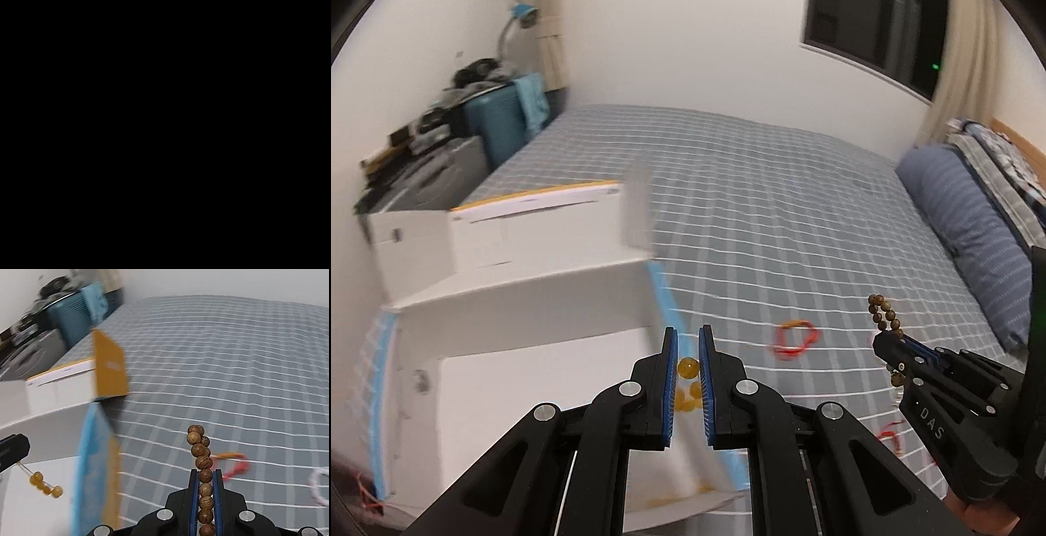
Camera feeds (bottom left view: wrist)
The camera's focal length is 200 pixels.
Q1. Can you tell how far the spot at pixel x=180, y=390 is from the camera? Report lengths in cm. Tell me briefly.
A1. Estimated at 47.1 centimetres.

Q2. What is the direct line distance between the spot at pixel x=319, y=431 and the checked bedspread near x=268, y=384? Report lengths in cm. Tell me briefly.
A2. 17.7 centimetres

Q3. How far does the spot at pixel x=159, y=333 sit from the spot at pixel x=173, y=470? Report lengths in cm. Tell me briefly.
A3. Approximately 62.0 centimetres.

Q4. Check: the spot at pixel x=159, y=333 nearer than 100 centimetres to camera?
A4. yes

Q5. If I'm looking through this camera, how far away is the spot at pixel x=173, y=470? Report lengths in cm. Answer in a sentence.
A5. It's roughly 30.5 centimetres from the lens.

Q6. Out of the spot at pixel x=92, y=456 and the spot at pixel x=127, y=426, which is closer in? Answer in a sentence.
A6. The spot at pixel x=92, y=456 is the nearer one.

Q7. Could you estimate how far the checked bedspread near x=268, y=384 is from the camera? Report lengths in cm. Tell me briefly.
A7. About 43.8 centimetres from the camera.

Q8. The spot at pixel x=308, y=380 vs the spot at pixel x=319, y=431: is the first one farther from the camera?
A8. yes

